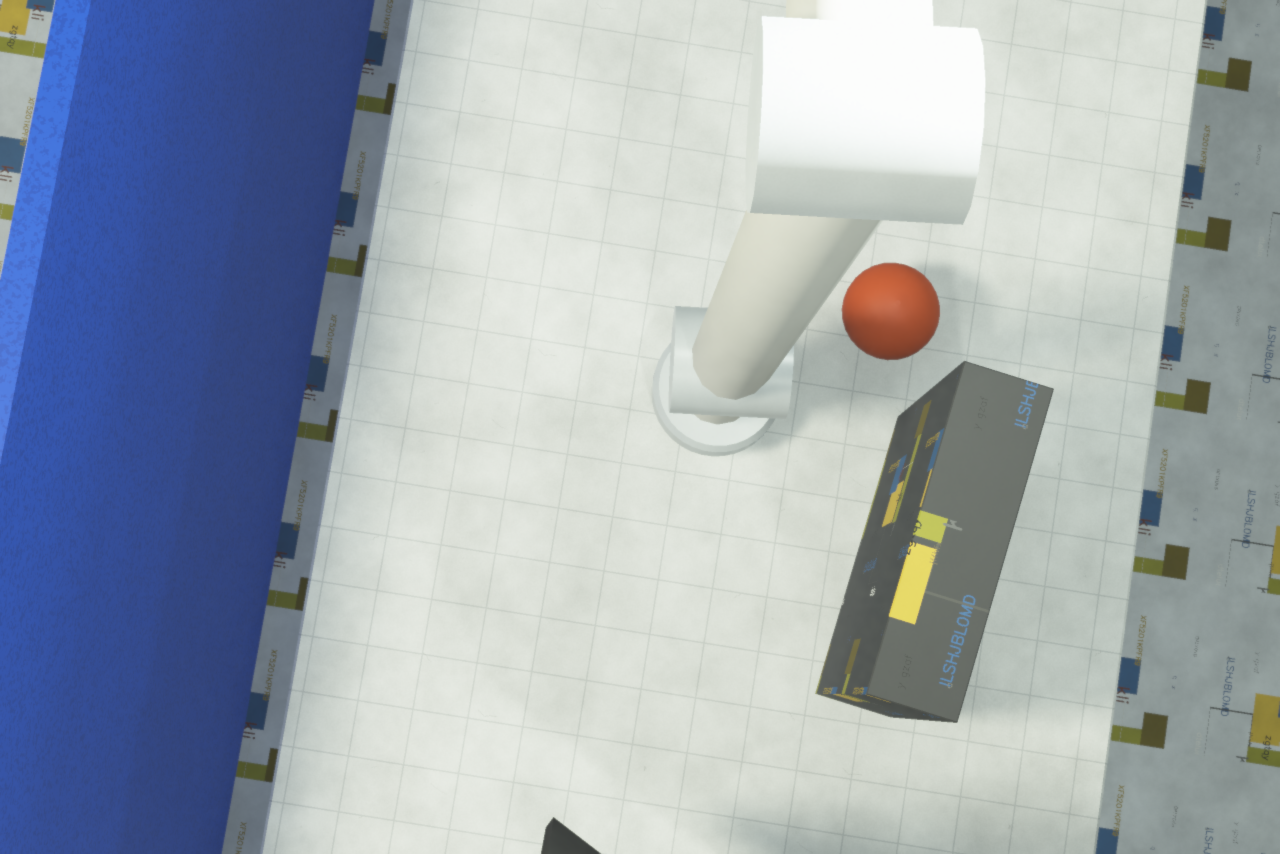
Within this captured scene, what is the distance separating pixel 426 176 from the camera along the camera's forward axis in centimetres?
153.9

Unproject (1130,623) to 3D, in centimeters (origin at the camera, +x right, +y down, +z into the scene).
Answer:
(53.0, 21.2, 238.2)

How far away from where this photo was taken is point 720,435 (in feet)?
4.884

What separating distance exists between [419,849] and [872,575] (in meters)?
0.364

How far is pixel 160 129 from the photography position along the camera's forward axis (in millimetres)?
1497

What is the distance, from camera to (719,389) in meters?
1.326

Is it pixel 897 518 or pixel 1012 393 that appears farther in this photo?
pixel 897 518

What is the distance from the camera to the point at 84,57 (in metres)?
1.274

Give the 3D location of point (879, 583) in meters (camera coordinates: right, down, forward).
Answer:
(0.146, 0.095, 1.340)

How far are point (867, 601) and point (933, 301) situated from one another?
231 mm

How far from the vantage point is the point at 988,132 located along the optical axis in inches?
61.24

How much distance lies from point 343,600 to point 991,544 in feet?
1.556

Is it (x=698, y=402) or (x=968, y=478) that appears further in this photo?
(x=698, y=402)

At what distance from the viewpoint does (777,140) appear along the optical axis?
0.726 m

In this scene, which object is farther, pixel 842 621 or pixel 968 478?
pixel 842 621

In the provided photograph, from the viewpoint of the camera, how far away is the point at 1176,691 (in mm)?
2375

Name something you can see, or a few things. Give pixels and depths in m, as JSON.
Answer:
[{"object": "box", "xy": [935, 546], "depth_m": 1.256}]

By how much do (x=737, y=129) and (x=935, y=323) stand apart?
0.658ft
